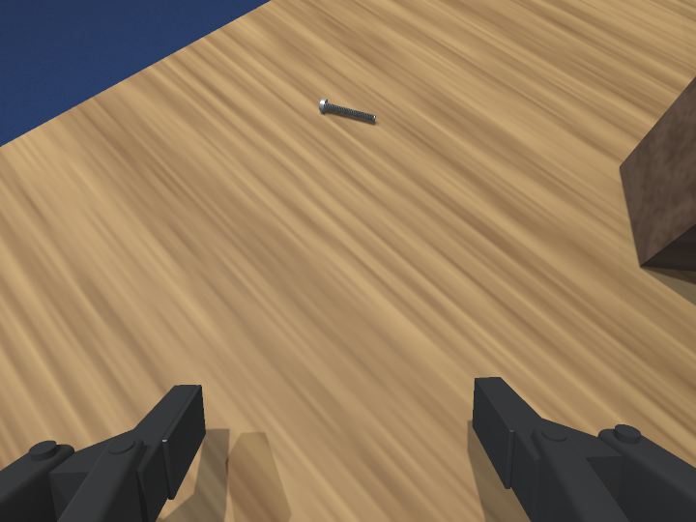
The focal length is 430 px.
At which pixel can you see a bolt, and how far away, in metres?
[344,110], 0.196 metres

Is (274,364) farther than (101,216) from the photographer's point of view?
No

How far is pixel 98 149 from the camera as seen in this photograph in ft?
0.63

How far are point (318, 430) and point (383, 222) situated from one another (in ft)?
0.27

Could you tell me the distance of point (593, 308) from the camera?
0.15 metres

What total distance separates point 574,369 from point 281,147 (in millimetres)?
144

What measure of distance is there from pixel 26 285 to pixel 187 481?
0.10m

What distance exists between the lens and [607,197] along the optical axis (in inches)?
6.99

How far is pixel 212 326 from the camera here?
0.502ft

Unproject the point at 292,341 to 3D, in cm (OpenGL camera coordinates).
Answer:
(-1.9, -2.8, -15.0)

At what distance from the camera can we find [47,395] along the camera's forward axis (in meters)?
0.14

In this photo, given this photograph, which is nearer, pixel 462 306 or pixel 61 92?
pixel 462 306

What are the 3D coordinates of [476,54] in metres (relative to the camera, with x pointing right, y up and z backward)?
(0.065, 0.104, -0.218)

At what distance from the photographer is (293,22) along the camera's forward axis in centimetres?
23.1

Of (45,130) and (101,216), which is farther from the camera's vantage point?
(45,130)

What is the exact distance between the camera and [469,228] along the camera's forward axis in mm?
171

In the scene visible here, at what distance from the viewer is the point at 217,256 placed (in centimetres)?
16.6

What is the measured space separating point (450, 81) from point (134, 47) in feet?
5.12
